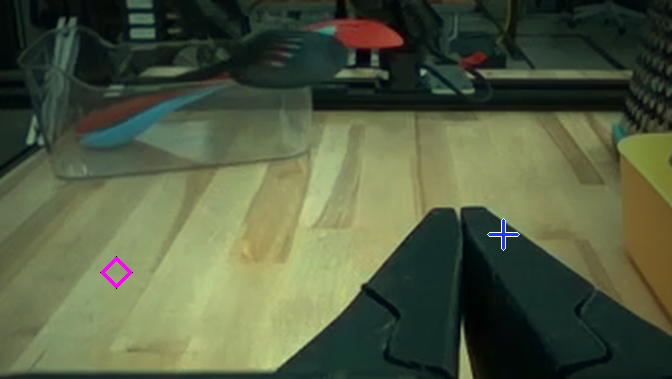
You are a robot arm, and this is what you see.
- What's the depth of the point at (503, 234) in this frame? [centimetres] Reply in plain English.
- From where the picture was taken, the point at (503, 234) is about 9.1 centimetres away.
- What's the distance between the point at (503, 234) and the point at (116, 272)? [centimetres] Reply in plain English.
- The vector from the point at (503, 234) to the point at (116, 272) has a length of 40.9 centimetres.
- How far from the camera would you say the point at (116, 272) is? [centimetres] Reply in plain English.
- The point at (116, 272) has a depth from the camera of 46.1 centimetres.
